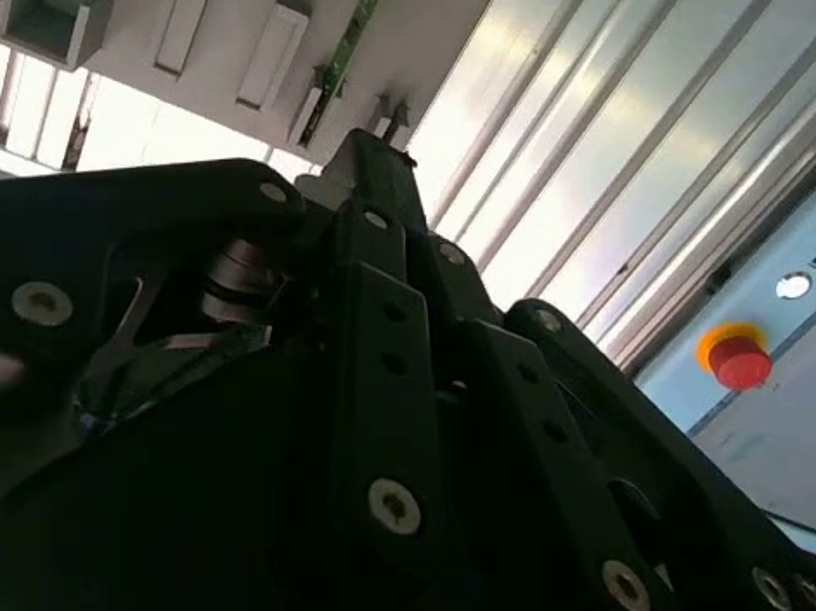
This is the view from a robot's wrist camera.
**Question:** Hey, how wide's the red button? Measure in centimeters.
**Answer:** Roughly 2.6 cm

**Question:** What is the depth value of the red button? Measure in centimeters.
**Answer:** Roughly 36.7 cm

